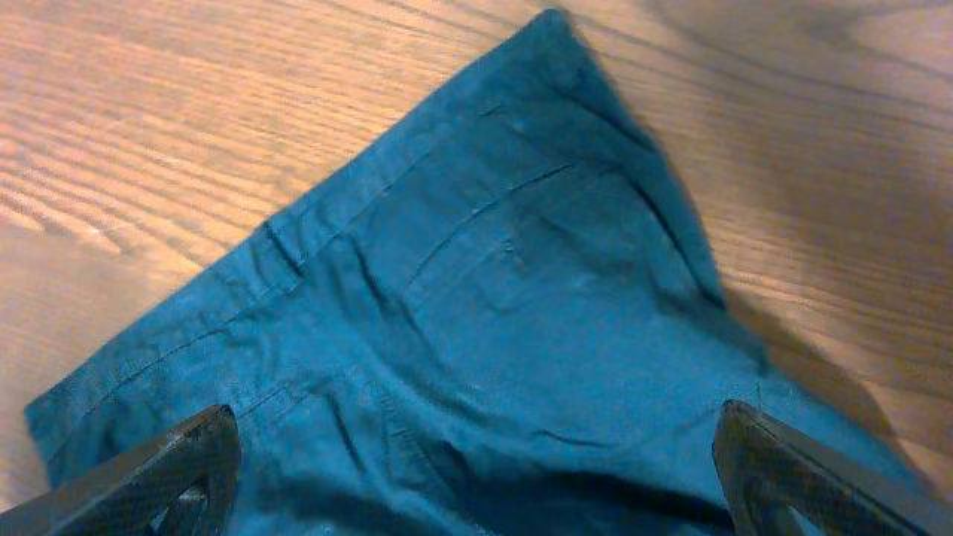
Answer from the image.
<question>How far ahead, along the approach direction, is the garment at column 465, row 341 from the gripper fingers (millimeters)? Just the number.</question>
<answer>149</answer>
<question>How far laterally do the gripper fingers have to travel to be aligned with the garment at column 465, row 341 (millimeters)?</question>
<answer>left by 5</answer>
